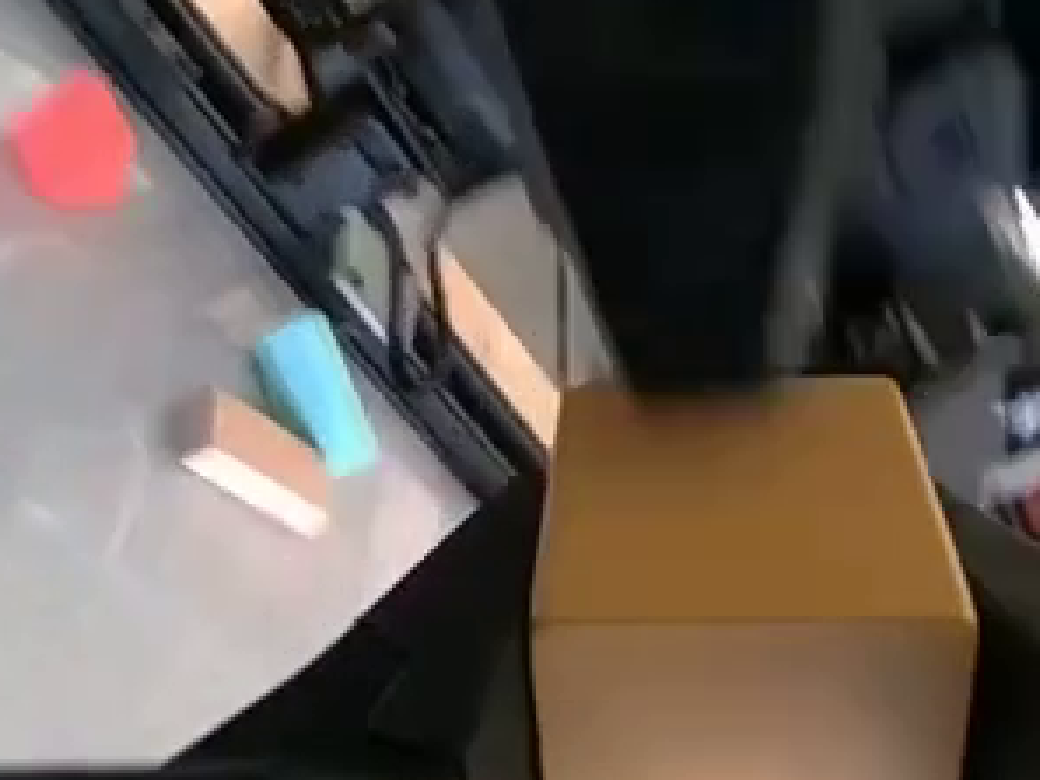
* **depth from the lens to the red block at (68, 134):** 38cm
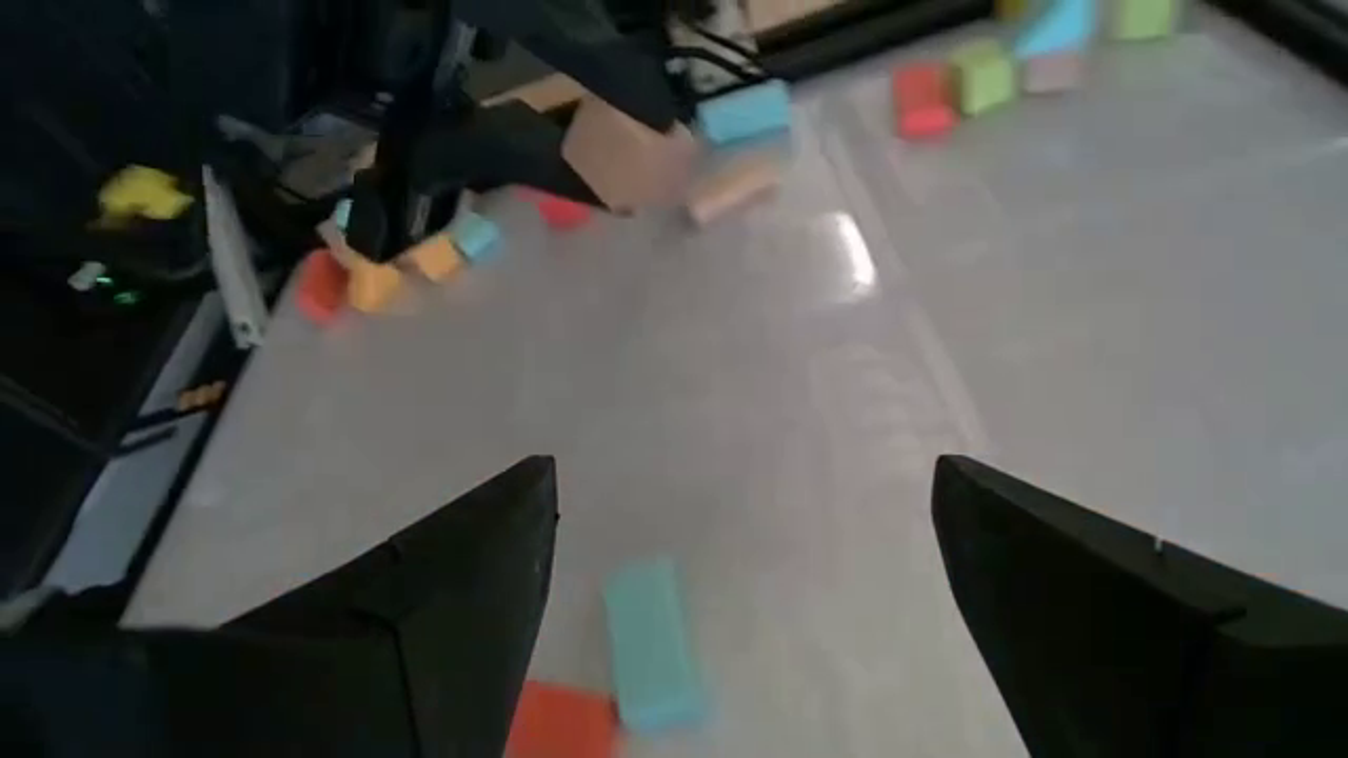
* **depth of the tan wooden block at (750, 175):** 45cm
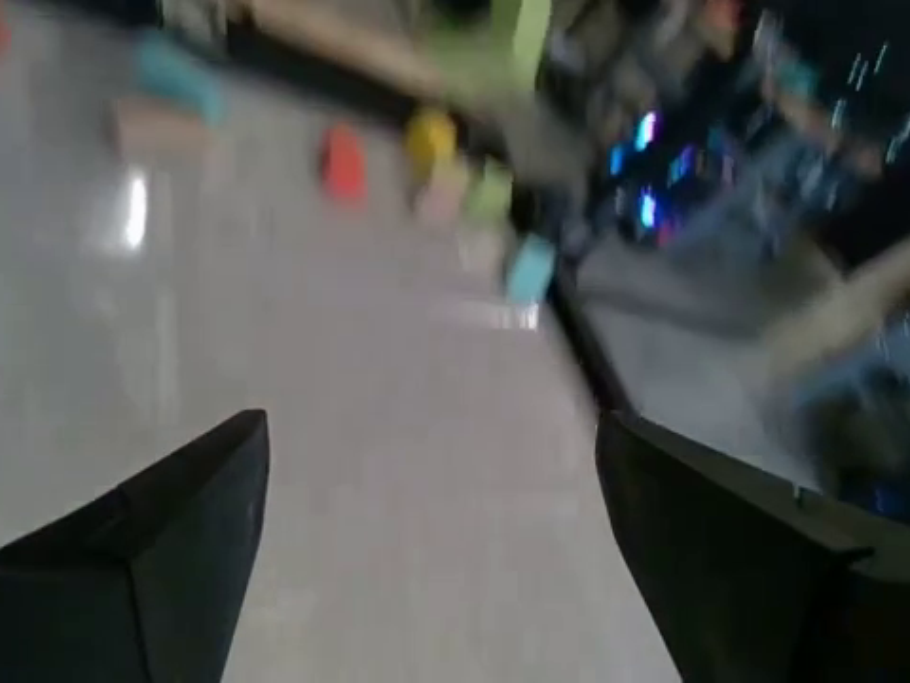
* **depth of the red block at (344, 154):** 47cm
